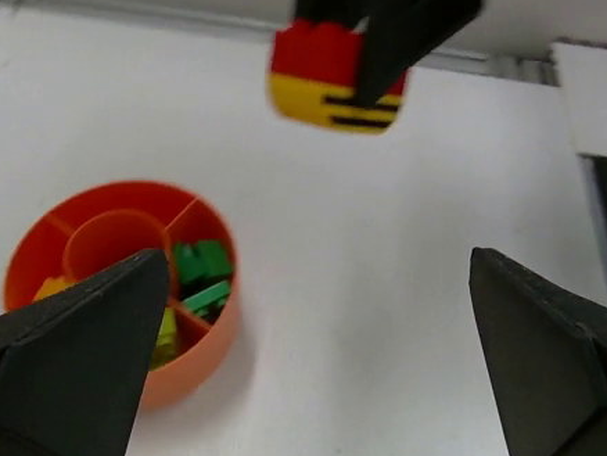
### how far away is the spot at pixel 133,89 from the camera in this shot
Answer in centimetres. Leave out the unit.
59

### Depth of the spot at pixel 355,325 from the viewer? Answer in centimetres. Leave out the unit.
46

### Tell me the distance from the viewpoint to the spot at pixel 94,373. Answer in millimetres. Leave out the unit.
109

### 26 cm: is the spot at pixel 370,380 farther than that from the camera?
yes

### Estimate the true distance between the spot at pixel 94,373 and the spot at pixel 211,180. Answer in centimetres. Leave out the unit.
43

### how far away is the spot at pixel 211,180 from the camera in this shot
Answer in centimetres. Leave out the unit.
53

